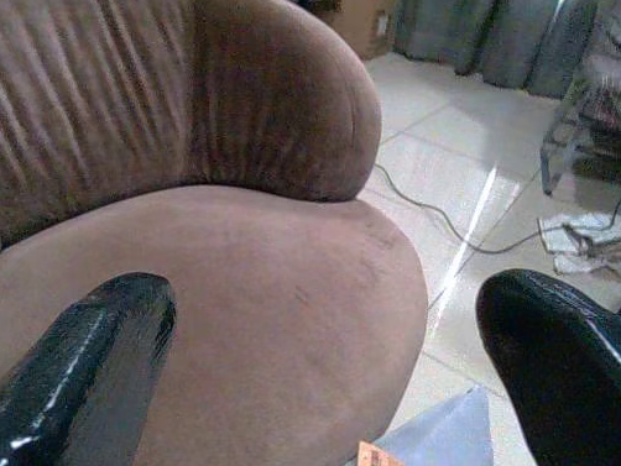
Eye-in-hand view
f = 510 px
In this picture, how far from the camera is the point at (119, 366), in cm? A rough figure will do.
About 7 centimetres.
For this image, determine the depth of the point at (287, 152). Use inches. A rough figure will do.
About 33 inches.
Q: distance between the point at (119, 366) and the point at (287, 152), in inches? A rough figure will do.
About 31 inches.
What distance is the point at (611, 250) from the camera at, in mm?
About 1450 millimetres.
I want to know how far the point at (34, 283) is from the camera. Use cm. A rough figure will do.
About 61 centimetres.
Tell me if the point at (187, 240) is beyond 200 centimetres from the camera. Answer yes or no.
No.
